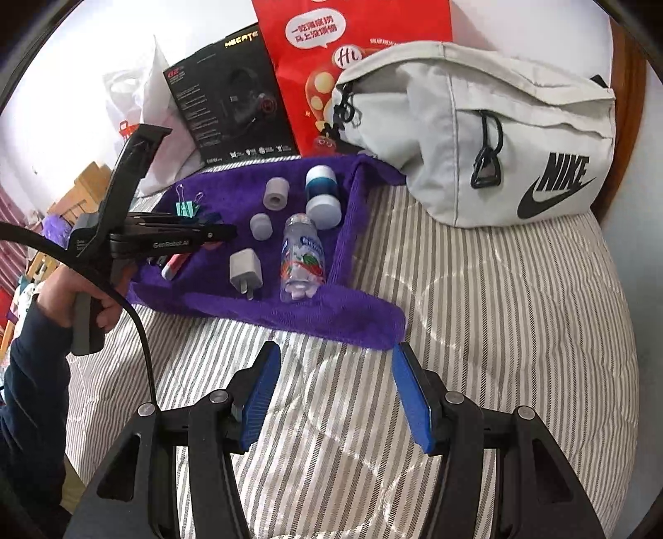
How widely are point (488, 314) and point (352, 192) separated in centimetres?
17.1

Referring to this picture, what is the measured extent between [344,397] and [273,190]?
230mm

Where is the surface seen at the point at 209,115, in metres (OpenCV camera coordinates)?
(-0.217, -0.282, 0.323)

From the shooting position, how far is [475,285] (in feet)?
0.661

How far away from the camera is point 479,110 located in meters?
0.140

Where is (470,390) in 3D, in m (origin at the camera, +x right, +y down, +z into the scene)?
(0.097, 0.079, 0.155)

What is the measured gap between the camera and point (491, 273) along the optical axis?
0.671 ft

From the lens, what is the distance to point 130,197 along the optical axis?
5.39 inches

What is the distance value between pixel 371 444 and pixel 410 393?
3.60 inches

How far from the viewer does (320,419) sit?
0.164m

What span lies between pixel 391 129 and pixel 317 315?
178 millimetres

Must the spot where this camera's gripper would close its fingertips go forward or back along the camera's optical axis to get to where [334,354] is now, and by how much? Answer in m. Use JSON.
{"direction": "forward", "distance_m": 0.062}

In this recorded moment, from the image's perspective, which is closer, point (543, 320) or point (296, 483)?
point (296, 483)

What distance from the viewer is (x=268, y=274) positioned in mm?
241

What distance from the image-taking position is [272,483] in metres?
0.138

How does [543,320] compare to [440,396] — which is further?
[543,320]

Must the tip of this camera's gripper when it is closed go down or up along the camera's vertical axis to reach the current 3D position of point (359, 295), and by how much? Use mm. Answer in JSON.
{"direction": "up", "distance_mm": 27}

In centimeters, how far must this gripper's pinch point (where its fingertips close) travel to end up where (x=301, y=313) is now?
5.4

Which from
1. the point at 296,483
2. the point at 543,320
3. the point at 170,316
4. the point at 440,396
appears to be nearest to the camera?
the point at 440,396

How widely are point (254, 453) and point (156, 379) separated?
136mm

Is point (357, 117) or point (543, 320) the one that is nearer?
point (543, 320)

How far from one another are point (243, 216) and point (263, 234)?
0.067m

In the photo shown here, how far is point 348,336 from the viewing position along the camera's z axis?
0.599 ft

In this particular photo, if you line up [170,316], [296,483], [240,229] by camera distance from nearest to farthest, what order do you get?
1. [296,483]
2. [170,316]
3. [240,229]

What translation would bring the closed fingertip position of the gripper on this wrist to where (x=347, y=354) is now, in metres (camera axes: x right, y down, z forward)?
(0.006, 0.019, 0.060)

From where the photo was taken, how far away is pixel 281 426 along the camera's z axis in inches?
6.49

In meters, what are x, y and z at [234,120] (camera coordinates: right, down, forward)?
(-0.168, -0.264, 0.331)
